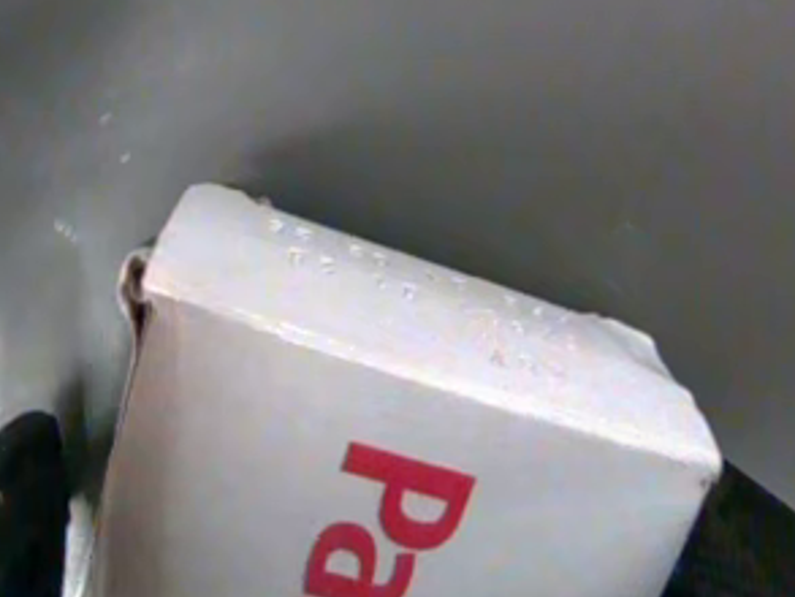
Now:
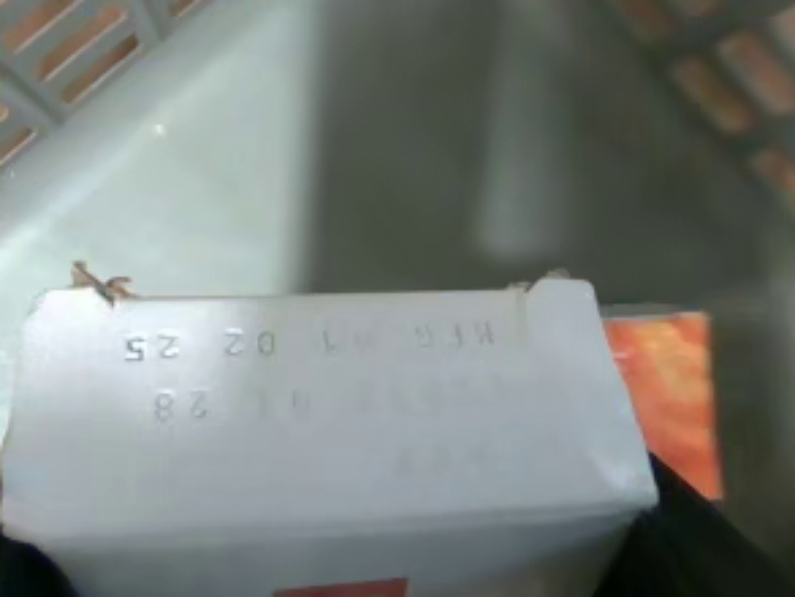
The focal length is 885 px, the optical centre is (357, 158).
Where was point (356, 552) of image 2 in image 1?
moved
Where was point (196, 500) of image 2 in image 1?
moved
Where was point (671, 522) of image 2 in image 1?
on the gripper
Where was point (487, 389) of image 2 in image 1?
moved
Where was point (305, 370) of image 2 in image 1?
moved
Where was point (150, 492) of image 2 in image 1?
moved
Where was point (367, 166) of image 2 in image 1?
[648, 173]
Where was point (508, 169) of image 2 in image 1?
out of view
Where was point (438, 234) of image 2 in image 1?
out of view
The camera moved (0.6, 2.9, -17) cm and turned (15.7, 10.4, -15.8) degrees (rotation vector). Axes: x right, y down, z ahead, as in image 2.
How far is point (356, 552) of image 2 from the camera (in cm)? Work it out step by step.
Same point in image 1: it moved, so can't triangulate
Depth by eye ≈ 6.7 cm
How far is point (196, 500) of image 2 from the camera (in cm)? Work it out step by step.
Same point in image 1: it moved, so can't triangulate
Depth by eye ≈ 6.5 cm
